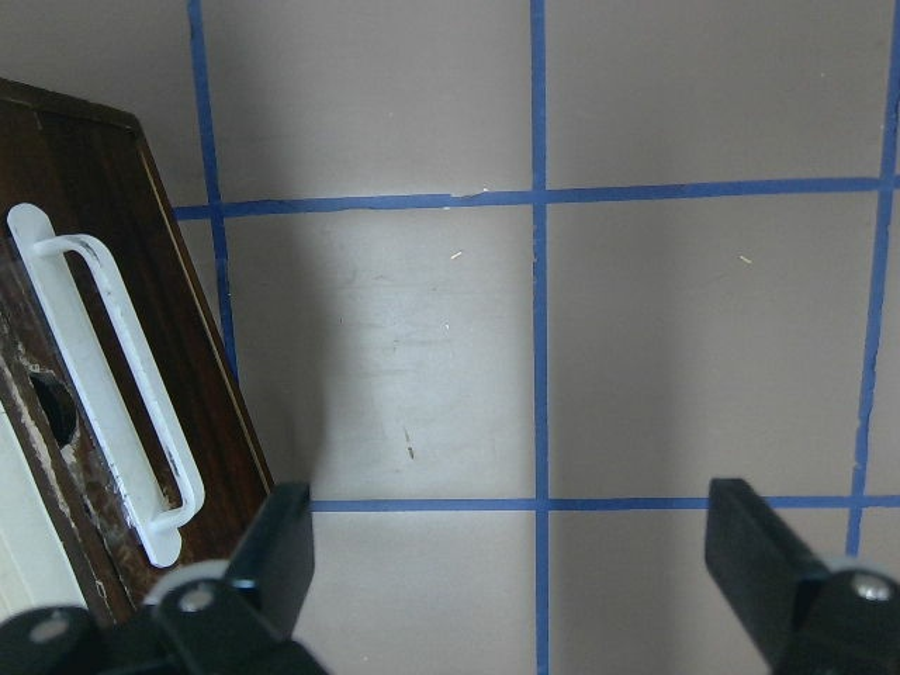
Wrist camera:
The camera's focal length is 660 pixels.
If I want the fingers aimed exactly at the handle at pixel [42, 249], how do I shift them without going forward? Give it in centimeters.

Left 22.0 cm, up 4.6 cm.

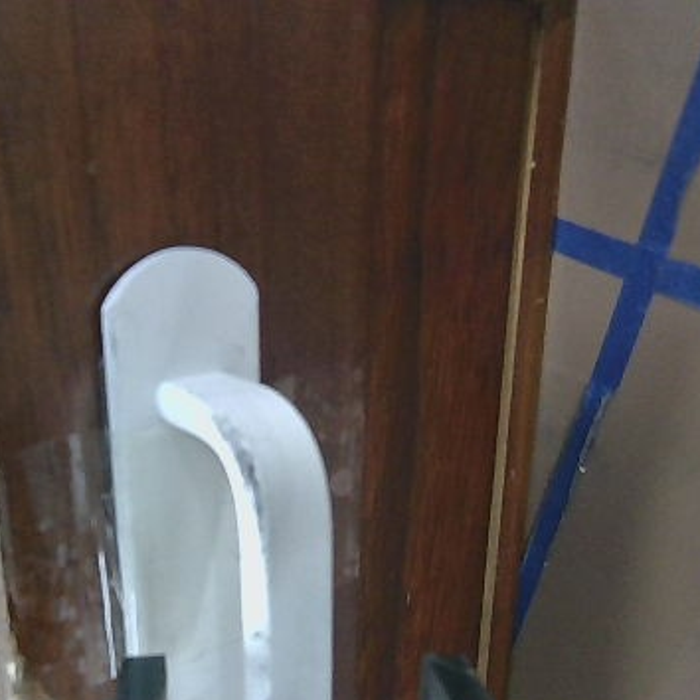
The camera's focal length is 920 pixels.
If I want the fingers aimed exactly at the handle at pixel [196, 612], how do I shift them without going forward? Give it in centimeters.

Left 1.9 cm, up 0.1 cm.

